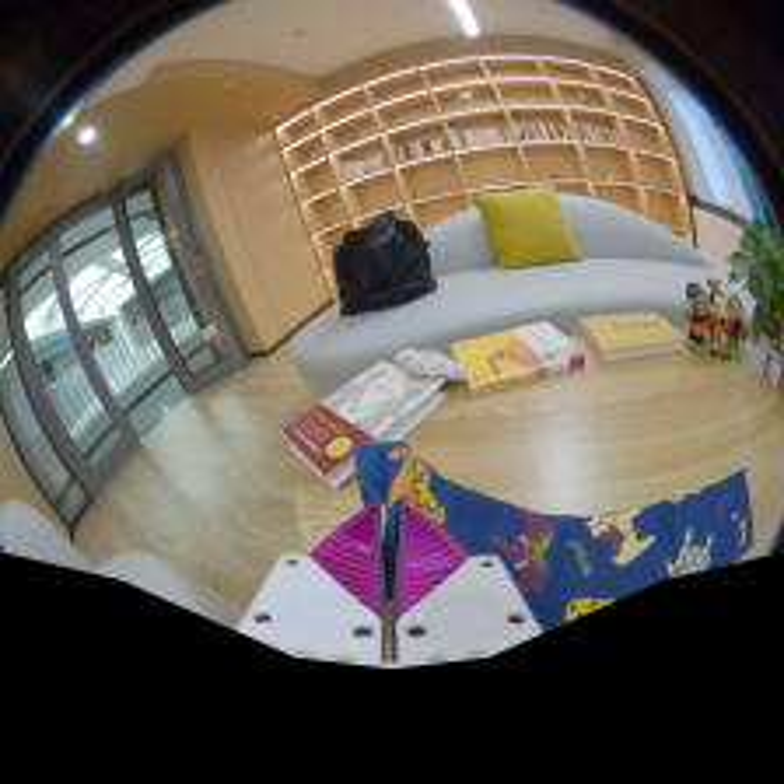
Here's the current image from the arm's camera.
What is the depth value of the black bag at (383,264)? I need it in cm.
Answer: 98.7 cm
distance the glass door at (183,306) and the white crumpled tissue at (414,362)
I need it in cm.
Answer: 261.5 cm
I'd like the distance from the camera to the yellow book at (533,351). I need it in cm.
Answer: 46.6 cm
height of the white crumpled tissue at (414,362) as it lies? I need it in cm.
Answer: 6.5 cm
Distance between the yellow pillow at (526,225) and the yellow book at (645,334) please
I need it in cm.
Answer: 92.0 cm
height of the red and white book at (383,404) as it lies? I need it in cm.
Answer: 4.1 cm
